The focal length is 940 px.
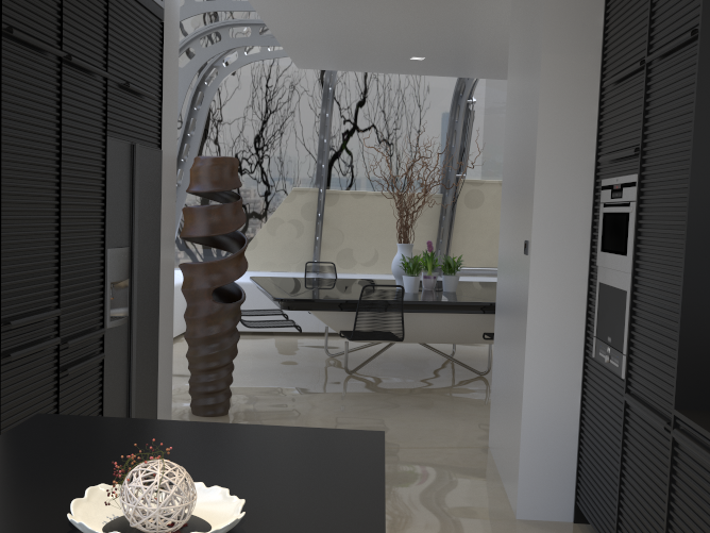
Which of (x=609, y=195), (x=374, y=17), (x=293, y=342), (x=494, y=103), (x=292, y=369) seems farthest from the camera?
(x=494, y=103)

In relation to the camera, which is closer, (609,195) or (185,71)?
(609,195)

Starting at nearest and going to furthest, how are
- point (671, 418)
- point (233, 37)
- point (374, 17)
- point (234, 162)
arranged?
point (671, 418) < point (234, 162) < point (374, 17) < point (233, 37)

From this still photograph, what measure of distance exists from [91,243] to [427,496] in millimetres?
2159

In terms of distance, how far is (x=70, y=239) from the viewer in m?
4.13

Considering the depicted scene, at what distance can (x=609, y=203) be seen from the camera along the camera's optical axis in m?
4.20

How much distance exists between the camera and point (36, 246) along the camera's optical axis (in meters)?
3.74

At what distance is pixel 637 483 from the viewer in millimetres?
3586

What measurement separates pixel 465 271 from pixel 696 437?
887 centimetres

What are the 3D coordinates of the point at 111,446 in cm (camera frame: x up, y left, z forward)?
(-46, 62, 235)

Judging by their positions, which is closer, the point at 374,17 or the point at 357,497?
the point at 357,497

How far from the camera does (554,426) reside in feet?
15.1

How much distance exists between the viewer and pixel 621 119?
409 centimetres

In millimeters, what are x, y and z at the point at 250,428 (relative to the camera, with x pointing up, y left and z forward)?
(-453, 293, 2615)

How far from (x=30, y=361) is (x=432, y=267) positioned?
596cm

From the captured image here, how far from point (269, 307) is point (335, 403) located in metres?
3.87

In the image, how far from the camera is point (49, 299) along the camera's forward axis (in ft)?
12.7

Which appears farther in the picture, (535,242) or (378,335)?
(378,335)

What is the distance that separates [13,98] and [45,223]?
56 cm

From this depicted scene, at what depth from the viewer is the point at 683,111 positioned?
3.24 metres

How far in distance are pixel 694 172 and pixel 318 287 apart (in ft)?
19.4

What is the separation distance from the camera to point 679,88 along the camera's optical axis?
3311mm

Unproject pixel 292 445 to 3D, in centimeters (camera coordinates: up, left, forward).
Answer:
(-47, 16, 244)
